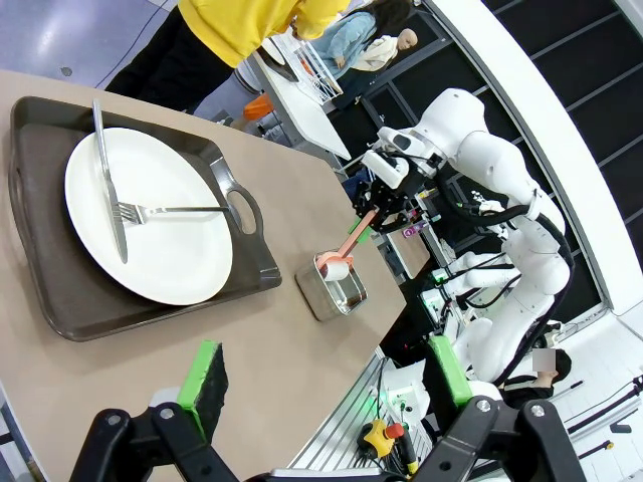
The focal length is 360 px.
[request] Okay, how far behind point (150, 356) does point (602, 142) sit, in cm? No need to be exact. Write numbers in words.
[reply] two hundred eighty centimetres
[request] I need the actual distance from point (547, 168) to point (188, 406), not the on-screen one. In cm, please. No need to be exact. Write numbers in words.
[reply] four hundred forty-one centimetres
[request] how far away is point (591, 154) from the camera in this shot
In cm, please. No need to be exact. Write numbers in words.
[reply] three hundred twenty-two centimetres
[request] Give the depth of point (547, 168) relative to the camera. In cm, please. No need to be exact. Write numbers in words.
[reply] three hundred fifty-three centimetres
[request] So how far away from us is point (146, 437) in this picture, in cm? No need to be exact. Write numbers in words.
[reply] nine centimetres
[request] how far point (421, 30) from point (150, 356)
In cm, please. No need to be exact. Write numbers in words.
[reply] four hundred sixty-eight centimetres
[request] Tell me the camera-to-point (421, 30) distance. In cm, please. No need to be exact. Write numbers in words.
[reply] three hundred eighty-four centimetres
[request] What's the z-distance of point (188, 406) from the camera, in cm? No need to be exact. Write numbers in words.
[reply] ten centimetres
